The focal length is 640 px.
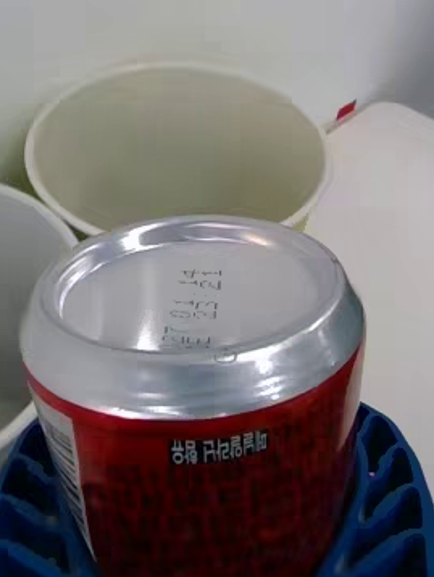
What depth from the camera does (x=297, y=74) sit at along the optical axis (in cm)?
63.5

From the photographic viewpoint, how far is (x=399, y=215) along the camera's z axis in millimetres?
726

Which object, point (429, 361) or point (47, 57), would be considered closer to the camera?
point (47, 57)

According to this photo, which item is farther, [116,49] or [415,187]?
[415,187]

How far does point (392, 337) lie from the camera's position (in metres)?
0.607

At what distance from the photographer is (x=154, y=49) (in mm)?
493

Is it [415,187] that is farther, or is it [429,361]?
[415,187]

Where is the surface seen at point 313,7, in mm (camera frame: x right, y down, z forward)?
(95, -274, 590)

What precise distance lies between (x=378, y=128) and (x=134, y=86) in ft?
1.461

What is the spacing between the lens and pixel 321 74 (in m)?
0.662

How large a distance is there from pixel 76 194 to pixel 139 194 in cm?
8.3

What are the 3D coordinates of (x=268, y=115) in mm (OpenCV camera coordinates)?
(39, -130, 462)

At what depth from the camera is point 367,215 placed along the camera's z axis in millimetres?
729

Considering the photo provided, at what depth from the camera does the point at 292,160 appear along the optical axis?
1.456ft

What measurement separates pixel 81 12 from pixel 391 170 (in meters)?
0.483

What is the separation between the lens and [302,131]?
0.432 m

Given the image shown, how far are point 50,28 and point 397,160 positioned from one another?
0.520 m
